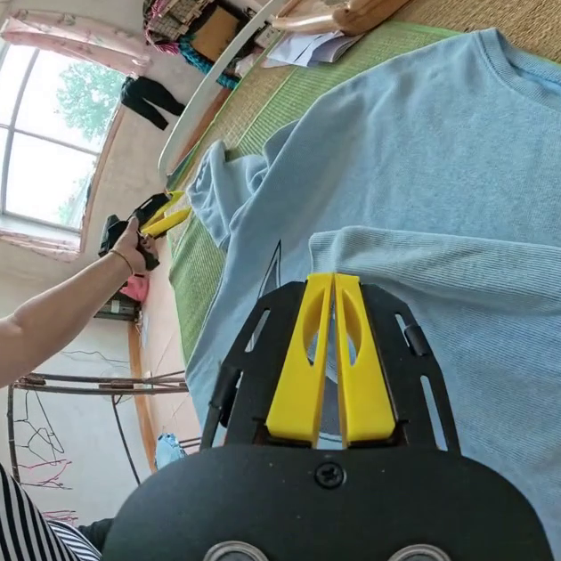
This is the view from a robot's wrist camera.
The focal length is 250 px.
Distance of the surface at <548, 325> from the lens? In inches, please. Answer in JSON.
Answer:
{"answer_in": 4.6}
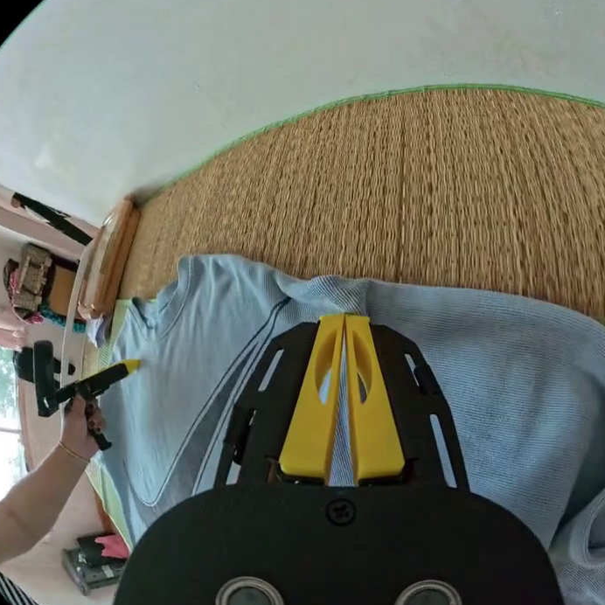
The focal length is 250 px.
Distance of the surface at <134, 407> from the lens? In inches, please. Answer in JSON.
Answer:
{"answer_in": 17.0}
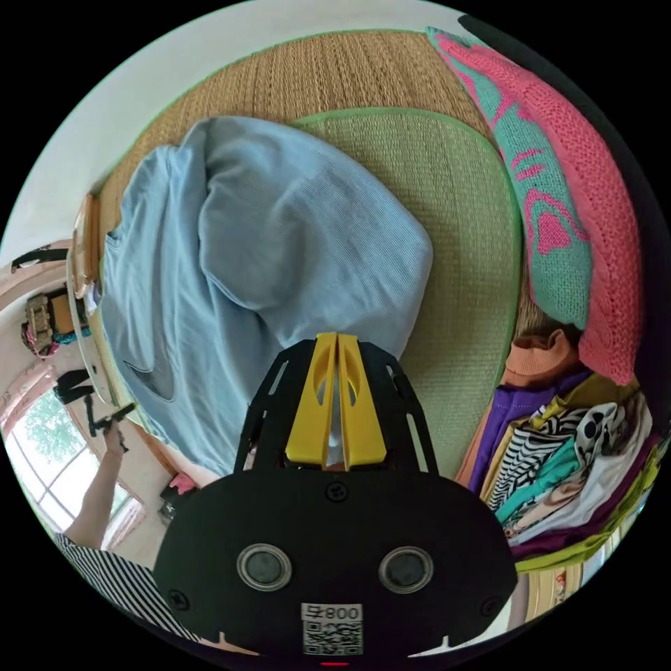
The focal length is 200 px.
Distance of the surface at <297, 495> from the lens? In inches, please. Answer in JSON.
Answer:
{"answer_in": 1.7}
